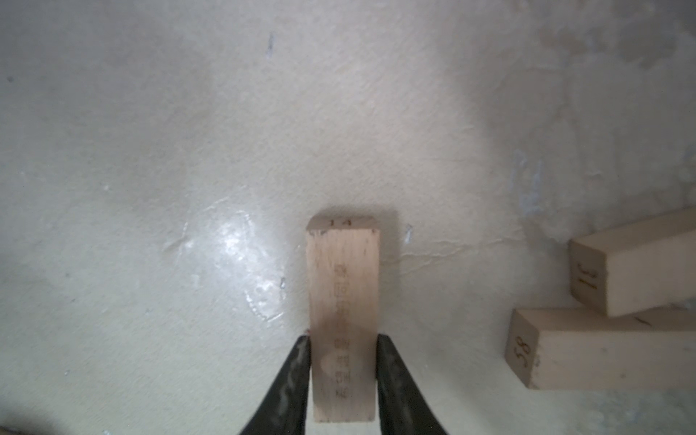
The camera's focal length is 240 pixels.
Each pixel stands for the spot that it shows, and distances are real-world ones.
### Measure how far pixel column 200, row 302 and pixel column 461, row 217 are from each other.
11.0 cm

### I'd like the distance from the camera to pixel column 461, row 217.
9.4 cm

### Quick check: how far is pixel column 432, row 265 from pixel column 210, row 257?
8.8 cm

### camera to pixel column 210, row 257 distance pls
9.7 cm

